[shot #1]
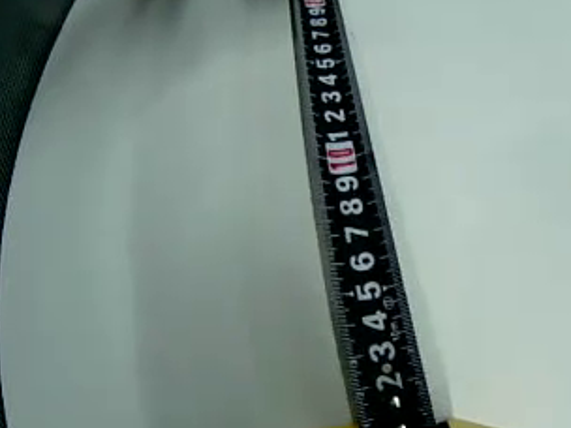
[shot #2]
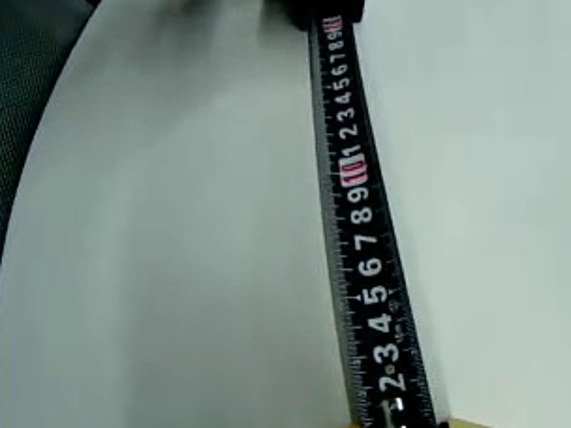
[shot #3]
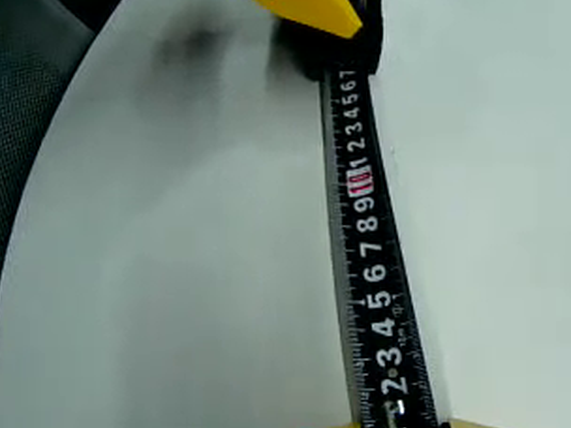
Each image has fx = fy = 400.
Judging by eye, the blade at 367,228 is 15 centimetres from the camera.
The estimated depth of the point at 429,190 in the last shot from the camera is 16 centimetres.
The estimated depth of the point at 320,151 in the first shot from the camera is 15 centimetres.
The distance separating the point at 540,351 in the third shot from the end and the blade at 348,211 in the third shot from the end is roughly 8 centimetres.
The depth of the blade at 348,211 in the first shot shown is 13 centimetres.
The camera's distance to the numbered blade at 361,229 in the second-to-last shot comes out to 14 centimetres.
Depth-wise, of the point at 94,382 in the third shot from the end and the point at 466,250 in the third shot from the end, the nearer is the point at 466,250 in the third shot from the end.
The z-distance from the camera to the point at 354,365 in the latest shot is 12 centimetres.
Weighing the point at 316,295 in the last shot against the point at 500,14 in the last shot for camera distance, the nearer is the point at 316,295 in the last shot.
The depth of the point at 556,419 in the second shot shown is 10 centimetres.
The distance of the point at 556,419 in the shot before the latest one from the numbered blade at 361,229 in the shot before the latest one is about 10 centimetres.
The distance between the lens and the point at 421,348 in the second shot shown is 13 centimetres.
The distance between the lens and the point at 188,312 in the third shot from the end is 15 centimetres.
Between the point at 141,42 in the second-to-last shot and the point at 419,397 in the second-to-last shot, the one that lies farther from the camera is the point at 141,42 in the second-to-last shot.
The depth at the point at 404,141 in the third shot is 17 centimetres.
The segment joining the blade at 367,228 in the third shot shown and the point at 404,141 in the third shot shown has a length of 5 centimetres.
